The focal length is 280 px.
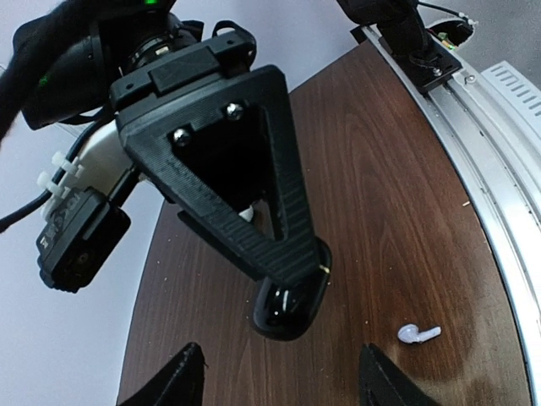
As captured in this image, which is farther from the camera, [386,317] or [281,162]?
[386,317]

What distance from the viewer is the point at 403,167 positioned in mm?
279

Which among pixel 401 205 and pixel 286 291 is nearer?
pixel 286 291

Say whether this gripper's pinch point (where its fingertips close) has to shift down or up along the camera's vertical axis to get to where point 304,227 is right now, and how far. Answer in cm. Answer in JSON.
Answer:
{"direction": "up", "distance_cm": 4.7}

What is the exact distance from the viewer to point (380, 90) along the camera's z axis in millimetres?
366

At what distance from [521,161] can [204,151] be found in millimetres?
254

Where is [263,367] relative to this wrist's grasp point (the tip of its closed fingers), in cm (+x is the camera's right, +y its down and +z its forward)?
(-1.7, 11.5, 18.4)

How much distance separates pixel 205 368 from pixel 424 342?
0.917ft

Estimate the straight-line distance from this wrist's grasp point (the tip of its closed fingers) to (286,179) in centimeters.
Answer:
6.4

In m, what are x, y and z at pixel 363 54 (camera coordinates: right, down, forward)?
(0.154, -0.281, 0.442)

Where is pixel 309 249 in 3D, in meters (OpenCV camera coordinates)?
(0.011, 0.013, 0.095)

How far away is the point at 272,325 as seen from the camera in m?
0.10

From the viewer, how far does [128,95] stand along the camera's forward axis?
0.302 feet

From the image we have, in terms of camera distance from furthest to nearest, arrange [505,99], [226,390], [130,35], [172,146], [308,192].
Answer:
[308,192] > [226,390] > [505,99] > [130,35] > [172,146]

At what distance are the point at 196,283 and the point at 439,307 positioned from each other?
0.37 metres

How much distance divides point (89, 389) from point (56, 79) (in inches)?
25.57

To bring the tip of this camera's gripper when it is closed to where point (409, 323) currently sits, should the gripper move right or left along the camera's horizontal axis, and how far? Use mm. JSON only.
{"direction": "right", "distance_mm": 105}

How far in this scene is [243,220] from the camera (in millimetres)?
94

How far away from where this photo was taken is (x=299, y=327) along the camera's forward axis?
9.7cm

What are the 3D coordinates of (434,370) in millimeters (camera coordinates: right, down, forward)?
(117, 117, 167)

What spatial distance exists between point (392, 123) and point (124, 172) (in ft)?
1.00

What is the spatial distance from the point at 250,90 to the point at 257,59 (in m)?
0.54

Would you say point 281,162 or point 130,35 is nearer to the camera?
point 281,162

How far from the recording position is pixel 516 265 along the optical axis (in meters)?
0.16

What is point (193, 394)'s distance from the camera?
81 mm

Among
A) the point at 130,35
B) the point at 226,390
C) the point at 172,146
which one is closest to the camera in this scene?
the point at 172,146

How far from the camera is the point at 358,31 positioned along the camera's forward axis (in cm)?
50.6
